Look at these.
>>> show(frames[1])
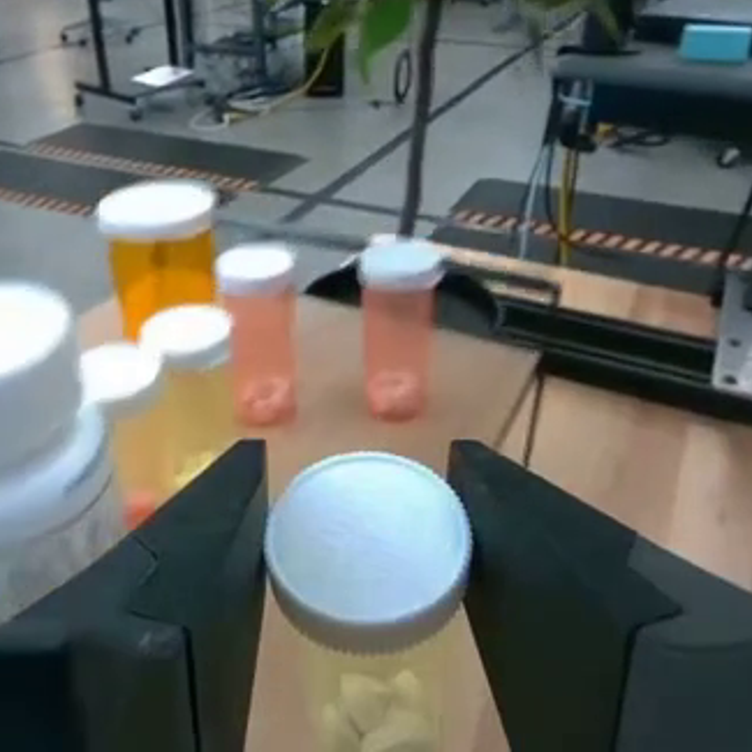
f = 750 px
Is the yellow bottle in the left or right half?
left
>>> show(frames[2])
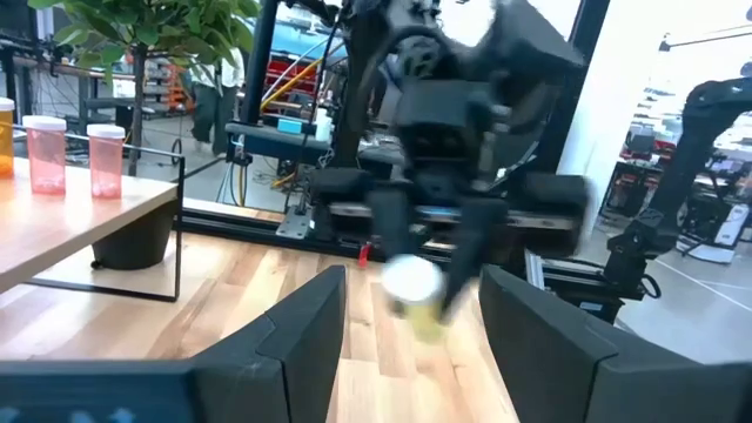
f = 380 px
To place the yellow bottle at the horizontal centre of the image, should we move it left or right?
right
